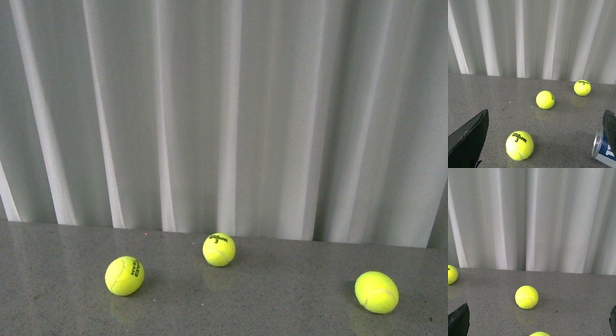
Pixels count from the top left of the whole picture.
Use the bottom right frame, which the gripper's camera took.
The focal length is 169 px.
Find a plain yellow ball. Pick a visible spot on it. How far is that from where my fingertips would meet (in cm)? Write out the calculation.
Where the fingertips would meet: pixel (536, 309), depth ≈ 10.0 cm
Plain yellow ball: pixel (526, 296), depth ≈ 46.4 cm
Forward = object depth - fingertip depth = 46.4 - 10.0 = 36.4 cm
Right of the fingertips ≈ 0.2 cm
Down from the fingertips ≈ 4.7 cm
Total distance = sqrt(forward^2 + right^2 + down^2) = sqrt(36.4^2 + 0.2^2 + 4.7^2) = 36.7 cm
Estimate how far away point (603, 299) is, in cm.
53.9
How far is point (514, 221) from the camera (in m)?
0.604
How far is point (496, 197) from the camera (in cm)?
55.2
